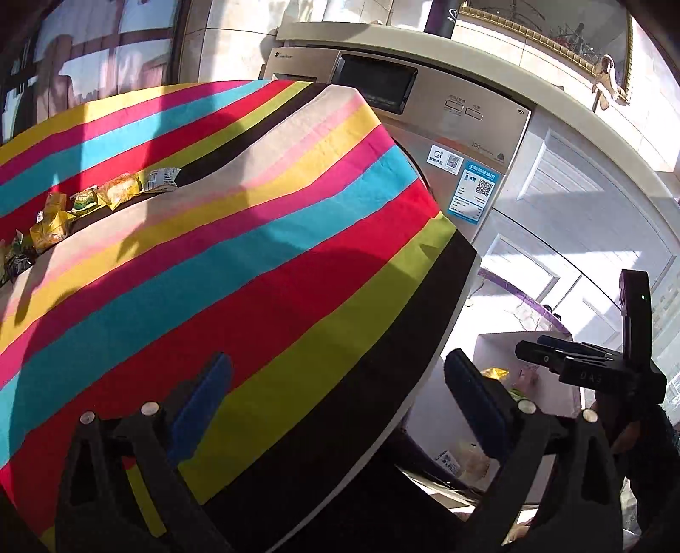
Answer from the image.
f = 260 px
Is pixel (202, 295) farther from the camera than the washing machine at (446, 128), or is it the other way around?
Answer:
washing machine at (446, 128)
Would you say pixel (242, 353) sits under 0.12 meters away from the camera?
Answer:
No.
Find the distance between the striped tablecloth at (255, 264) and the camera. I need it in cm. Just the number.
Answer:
23.4
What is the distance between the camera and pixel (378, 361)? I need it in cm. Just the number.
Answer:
18.7
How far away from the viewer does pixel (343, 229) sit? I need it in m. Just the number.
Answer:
0.310
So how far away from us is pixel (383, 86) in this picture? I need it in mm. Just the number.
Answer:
386
